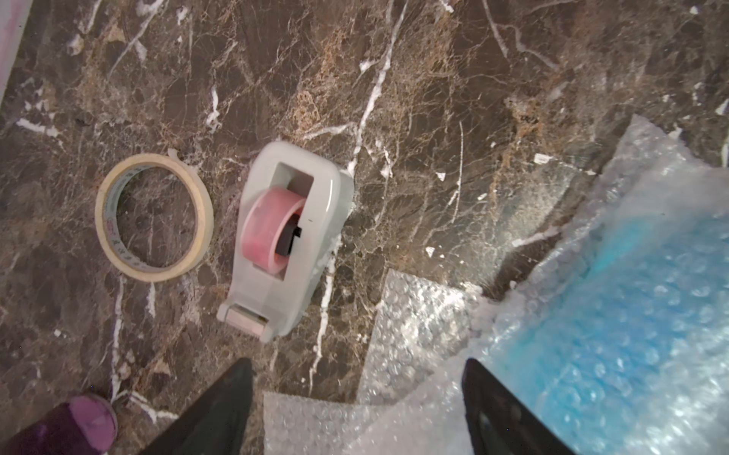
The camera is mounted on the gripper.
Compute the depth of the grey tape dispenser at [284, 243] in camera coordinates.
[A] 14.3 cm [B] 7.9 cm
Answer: A
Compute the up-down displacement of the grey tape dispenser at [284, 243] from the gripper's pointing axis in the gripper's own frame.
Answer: Up 1.6 cm.
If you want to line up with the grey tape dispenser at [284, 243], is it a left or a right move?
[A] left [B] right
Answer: A
